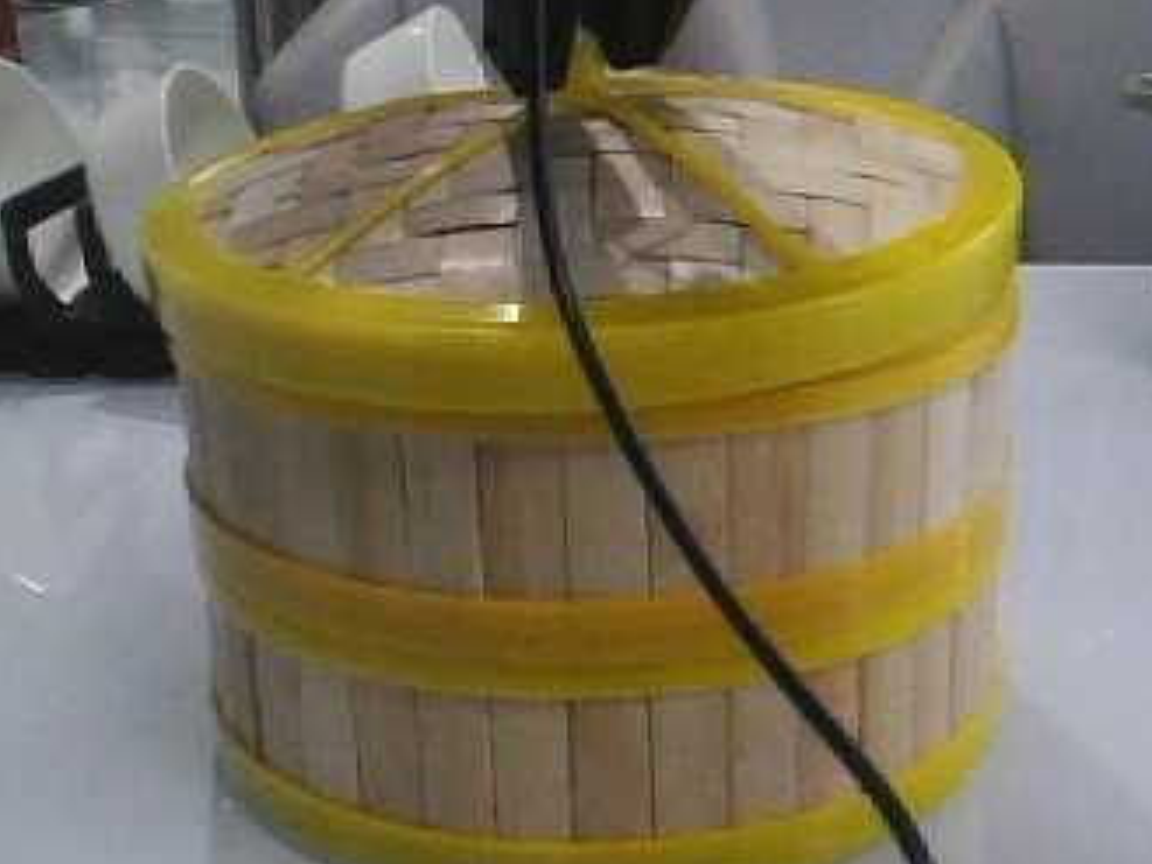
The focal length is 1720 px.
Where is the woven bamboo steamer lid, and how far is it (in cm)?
(751, 250), 37.3 cm
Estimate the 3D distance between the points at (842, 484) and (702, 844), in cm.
8.9
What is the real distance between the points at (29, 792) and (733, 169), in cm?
24.6
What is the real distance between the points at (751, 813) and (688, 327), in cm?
11.7
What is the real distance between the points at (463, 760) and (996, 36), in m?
0.84
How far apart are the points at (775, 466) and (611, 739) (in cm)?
7.2
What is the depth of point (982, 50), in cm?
108.6
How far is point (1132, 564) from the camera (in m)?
0.58
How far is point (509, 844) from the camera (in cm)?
39.4
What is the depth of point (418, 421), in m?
0.36
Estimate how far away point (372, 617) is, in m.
0.38
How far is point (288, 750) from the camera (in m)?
0.42
